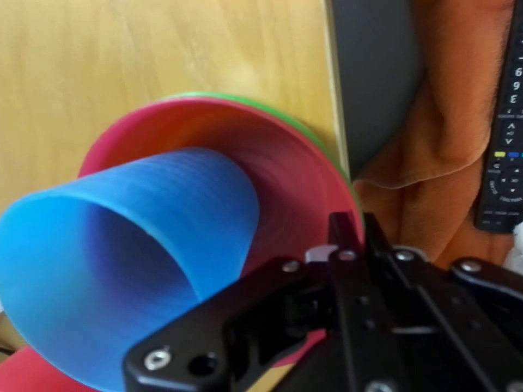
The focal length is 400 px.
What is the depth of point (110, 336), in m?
0.168
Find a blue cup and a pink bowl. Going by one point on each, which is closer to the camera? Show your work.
Blue cup: pixel (209, 190), depth ≈ 16.9 cm
Pink bowl: pixel (297, 179), depth ≈ 20.2 cm
Comparison: 16.9 < 20.2
Answer: blue cup
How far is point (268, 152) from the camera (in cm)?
20.0
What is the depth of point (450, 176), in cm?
34.9
